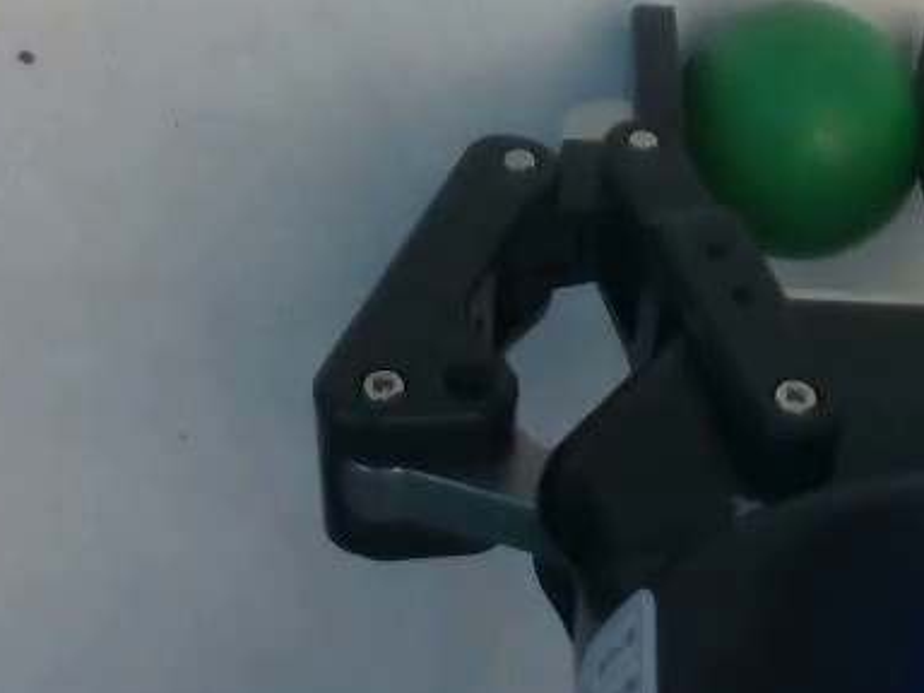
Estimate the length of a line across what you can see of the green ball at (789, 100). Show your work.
Physical size ≈ 4.2 cm
Endpoints: (737, 21), (874, 227)
Size in pixels = √((874 - 737)² + (227 - 21)²) = 247 px
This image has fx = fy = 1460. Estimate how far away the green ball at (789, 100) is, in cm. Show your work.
Distance = focal length × physical size / size in pixels = 1460 × 4.2 / 247 = 24.8 cm
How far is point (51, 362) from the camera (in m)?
0.297
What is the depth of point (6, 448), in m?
0.309
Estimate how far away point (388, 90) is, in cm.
26.8
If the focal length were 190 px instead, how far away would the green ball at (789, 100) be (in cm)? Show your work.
Distance = focal length × physical size / size in pixels = 190 × 4.2 / 247 = 3.2 cm
